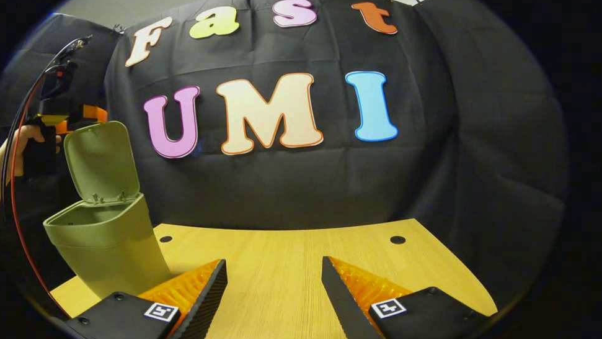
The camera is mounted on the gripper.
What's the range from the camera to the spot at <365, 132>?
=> 0.673 meters
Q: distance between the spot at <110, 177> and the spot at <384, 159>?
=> 0.844 meters
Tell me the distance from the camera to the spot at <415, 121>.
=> 0.670 meters
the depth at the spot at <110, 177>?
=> 0.299 meters
